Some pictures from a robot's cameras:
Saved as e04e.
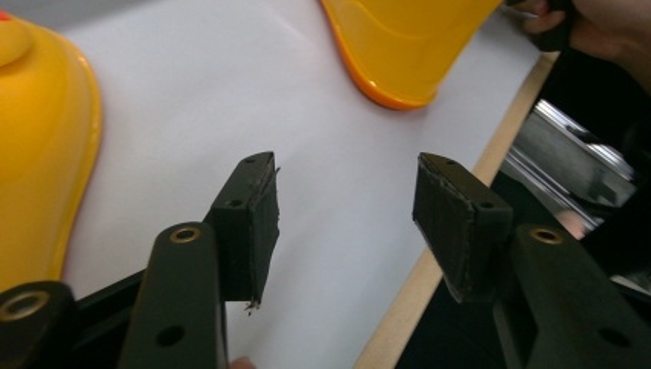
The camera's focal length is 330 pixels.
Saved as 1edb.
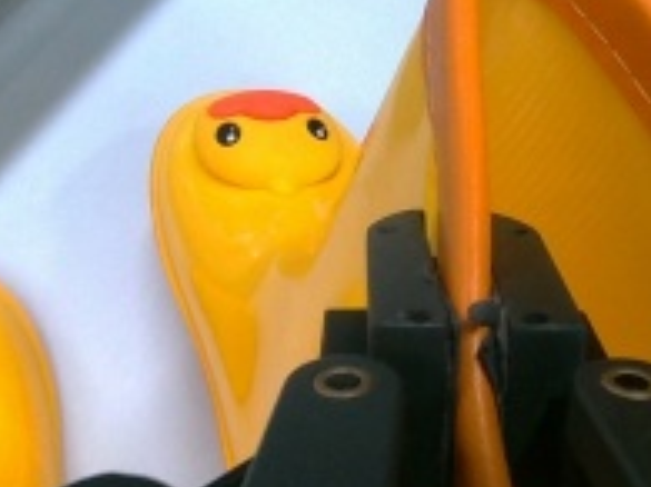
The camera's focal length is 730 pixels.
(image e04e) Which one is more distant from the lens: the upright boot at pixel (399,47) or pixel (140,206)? The upright boot at pixel (399,47).
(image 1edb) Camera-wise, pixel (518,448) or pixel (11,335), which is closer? Pixel (518,448).
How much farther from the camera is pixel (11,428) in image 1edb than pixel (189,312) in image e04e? 0.189 m.
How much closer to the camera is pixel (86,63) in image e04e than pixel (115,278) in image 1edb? 0.128 m.
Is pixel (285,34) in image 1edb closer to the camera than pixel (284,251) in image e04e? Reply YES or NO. NO.
